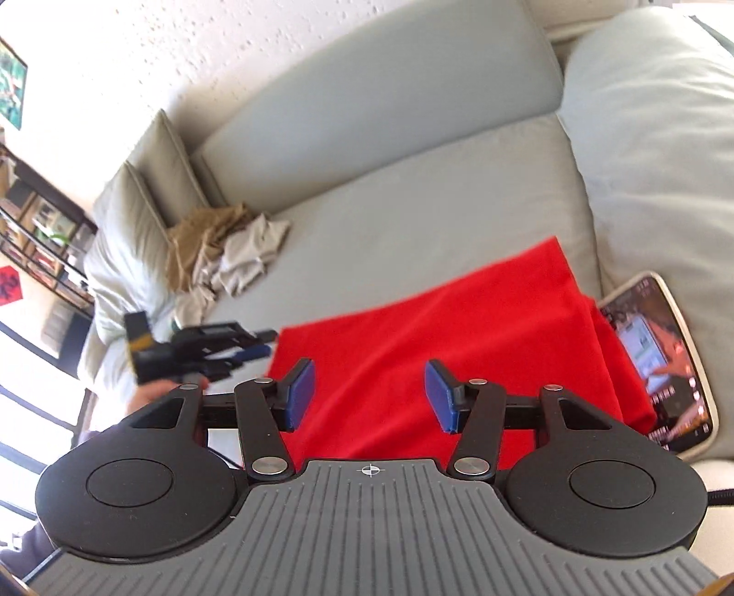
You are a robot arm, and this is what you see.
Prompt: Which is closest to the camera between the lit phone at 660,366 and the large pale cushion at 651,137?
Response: I'd say the lit phone.

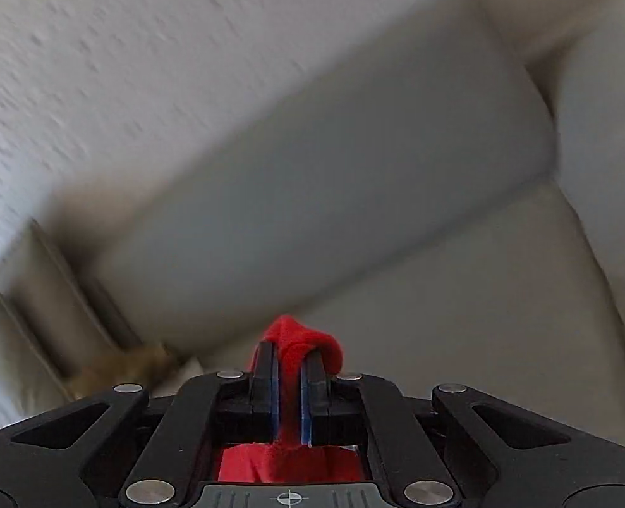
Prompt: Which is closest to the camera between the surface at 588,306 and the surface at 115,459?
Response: I'd say the surface at 115,459.

